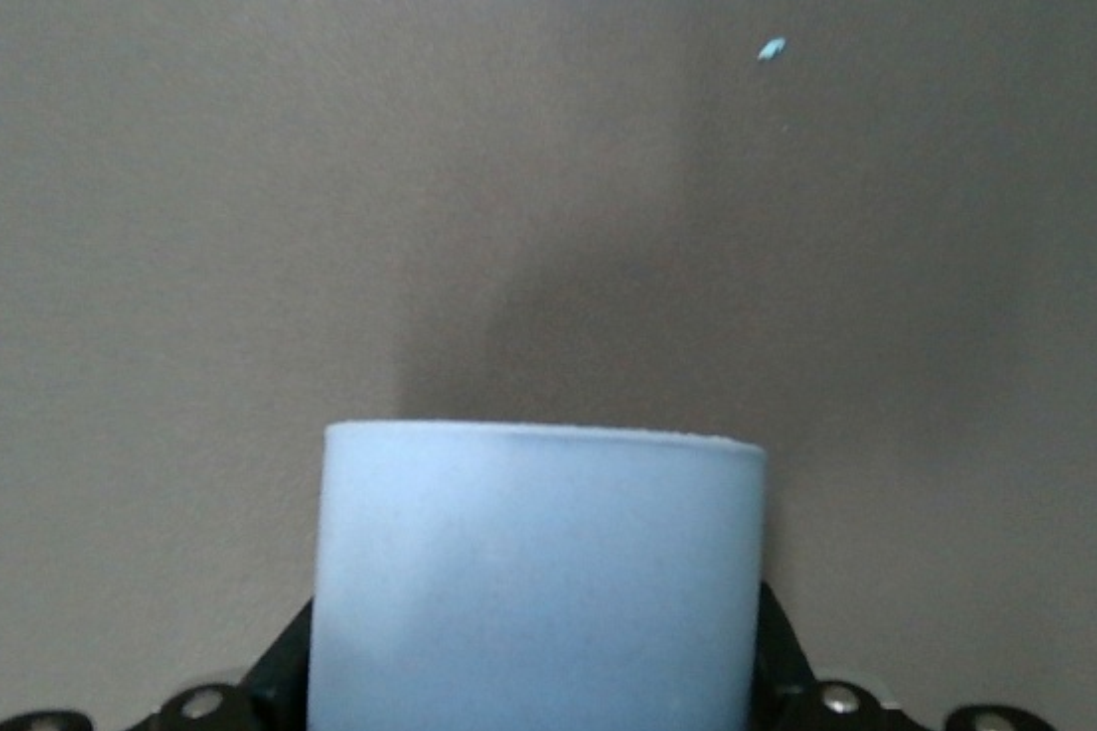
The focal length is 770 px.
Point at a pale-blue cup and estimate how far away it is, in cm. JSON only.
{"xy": [533, 626], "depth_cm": 10.1}
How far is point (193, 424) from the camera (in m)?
0.20
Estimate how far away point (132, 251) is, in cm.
19.9
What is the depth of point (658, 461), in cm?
10.4
